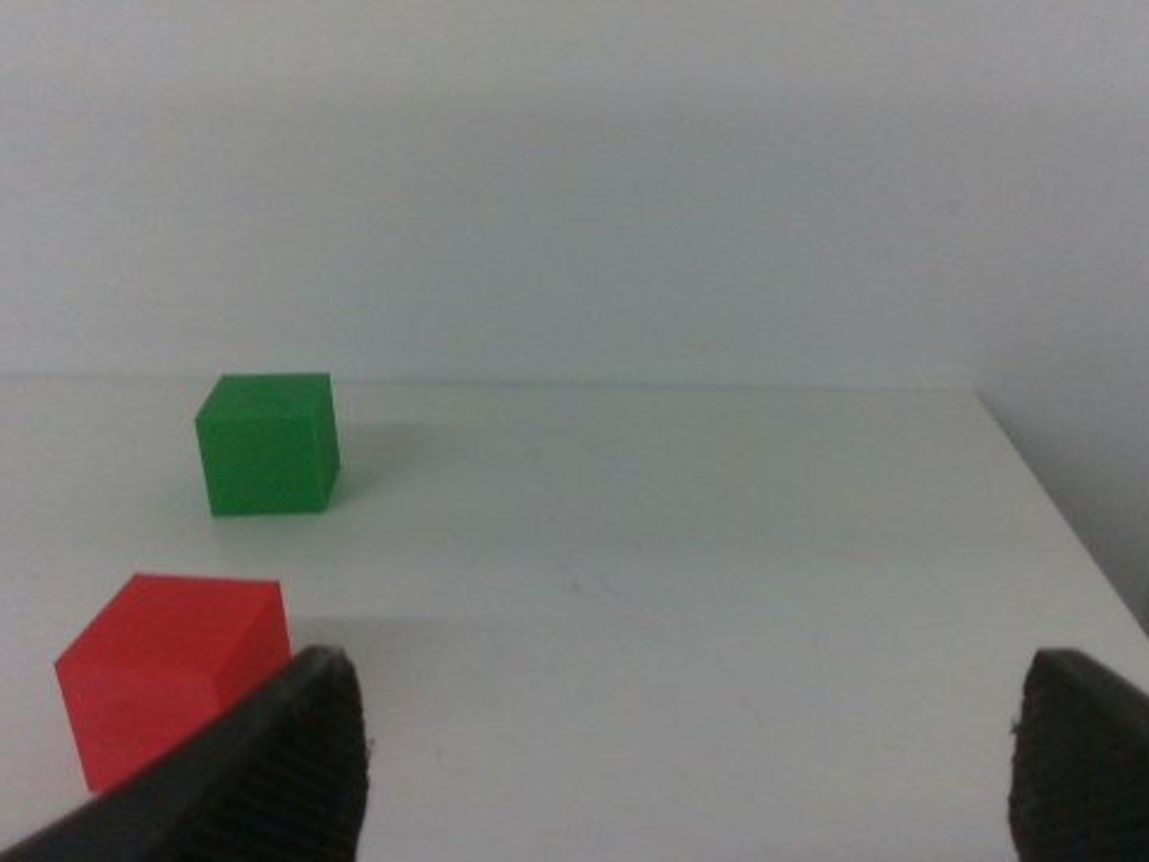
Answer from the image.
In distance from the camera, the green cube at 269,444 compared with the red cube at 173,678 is farther.
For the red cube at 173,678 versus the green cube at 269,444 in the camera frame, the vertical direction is down.
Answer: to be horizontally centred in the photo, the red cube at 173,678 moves right.
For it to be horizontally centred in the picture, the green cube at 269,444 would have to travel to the right.
